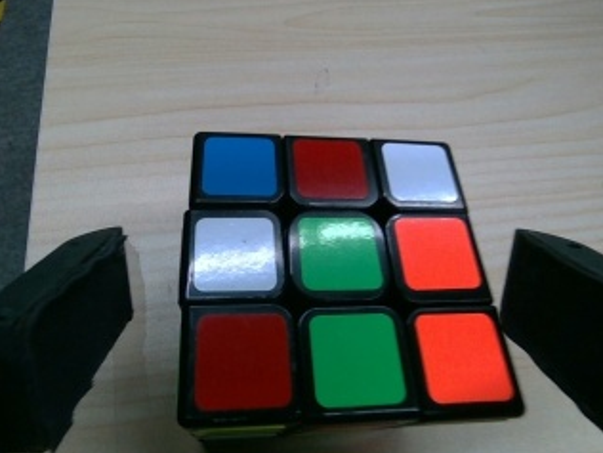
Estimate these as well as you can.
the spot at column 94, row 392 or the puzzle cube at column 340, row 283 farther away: The spot at column 94, row 392.
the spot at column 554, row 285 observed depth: 8.0 cm.
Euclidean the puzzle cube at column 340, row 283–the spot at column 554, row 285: 4.1 cm.
